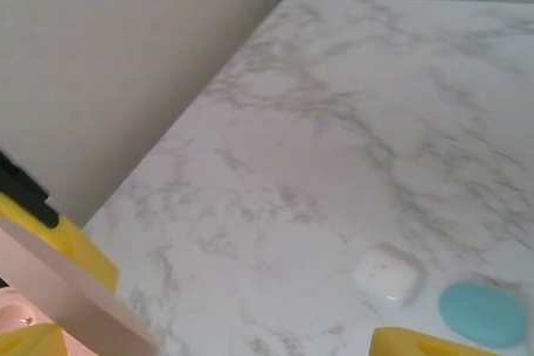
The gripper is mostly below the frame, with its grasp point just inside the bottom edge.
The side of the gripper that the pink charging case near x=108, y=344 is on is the left.
